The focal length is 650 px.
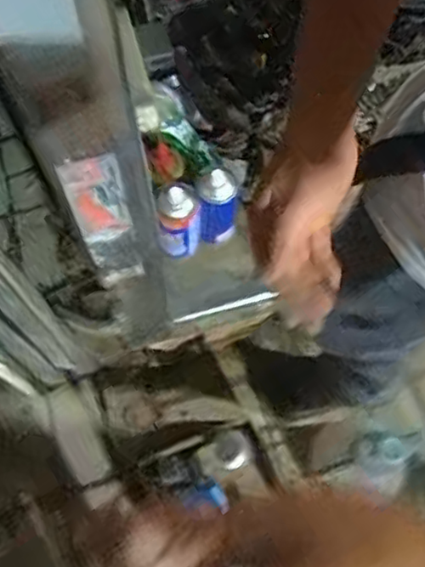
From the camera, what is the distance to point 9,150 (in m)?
1.45

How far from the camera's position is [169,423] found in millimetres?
1268

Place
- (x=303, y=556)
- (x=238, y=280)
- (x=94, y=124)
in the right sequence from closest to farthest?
1. (x=303, y=556)
2. (x=94, y=124)
3. (x=238, y=280)

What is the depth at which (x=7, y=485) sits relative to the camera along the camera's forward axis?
1210mm

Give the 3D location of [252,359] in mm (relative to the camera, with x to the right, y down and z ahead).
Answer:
(78, 143, 1290)

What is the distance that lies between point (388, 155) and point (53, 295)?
0.92 meters

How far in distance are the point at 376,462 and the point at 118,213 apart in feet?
1.90

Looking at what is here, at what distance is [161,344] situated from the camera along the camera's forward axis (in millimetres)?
1140

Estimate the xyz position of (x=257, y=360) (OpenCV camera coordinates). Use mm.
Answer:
(86, 144, 1289)

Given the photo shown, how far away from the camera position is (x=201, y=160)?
39.12 inches

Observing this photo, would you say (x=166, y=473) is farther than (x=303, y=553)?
Yes

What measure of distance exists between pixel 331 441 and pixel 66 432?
48.6cm

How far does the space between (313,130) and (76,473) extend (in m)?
0.95

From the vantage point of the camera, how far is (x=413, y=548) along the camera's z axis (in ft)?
0.71

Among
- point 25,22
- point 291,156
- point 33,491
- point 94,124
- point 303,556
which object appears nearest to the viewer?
point 303,556

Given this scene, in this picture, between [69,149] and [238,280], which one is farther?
[238,280]

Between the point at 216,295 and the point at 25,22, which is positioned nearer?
the point at 25,22

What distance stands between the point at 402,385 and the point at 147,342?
0.50 m

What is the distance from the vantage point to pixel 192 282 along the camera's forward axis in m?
1.05

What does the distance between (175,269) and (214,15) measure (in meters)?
0.40

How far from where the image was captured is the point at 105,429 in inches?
48.98

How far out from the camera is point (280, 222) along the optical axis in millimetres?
441

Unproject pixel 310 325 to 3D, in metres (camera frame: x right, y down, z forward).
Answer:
(0.071, 0.029, 0.482)
